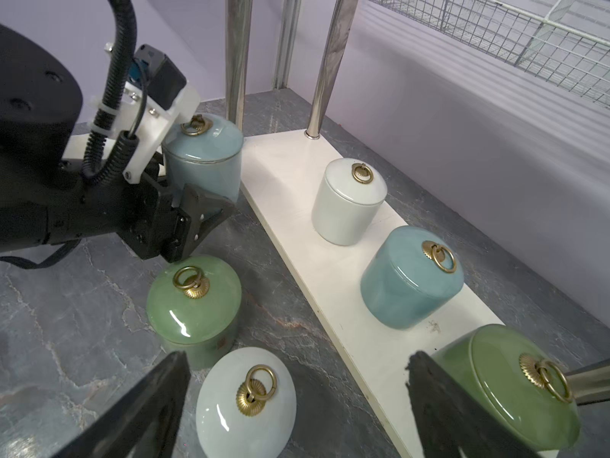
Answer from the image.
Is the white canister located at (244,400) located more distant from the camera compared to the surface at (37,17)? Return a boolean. false
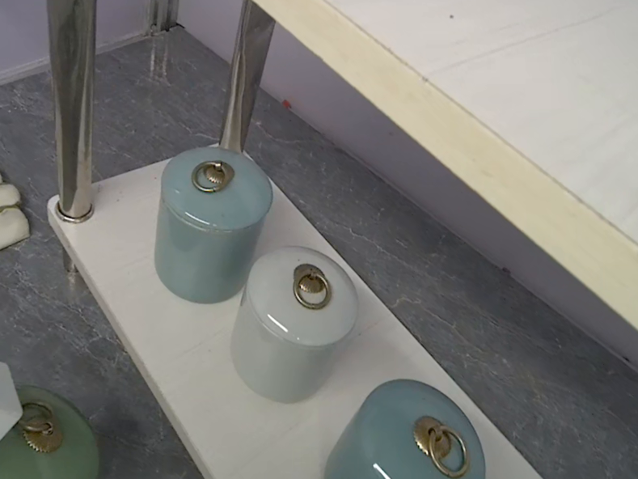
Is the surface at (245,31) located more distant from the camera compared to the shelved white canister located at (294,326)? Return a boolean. true
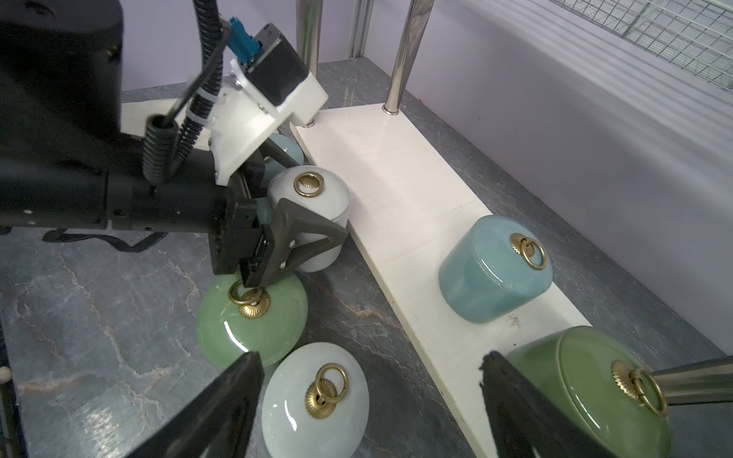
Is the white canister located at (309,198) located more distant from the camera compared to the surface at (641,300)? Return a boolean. false
